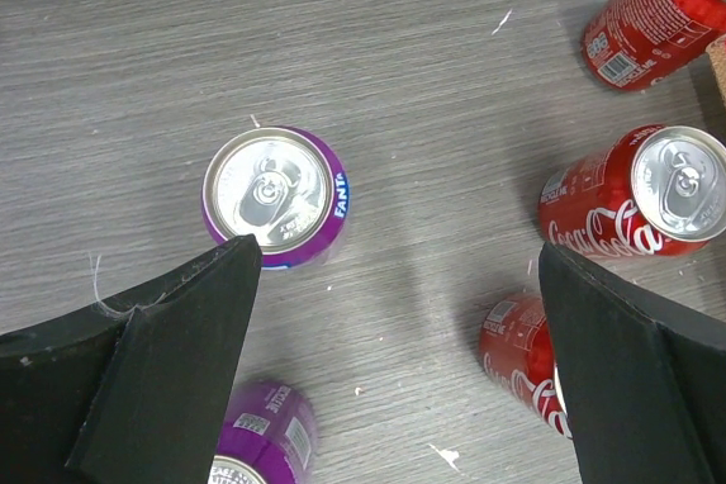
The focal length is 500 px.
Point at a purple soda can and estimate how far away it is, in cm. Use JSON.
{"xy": [274, 184], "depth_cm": 20.7}
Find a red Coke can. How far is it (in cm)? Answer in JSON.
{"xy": [516, 354], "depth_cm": 23.7}
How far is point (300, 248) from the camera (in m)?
0.205
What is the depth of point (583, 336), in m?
0.113
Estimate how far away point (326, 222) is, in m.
0.208
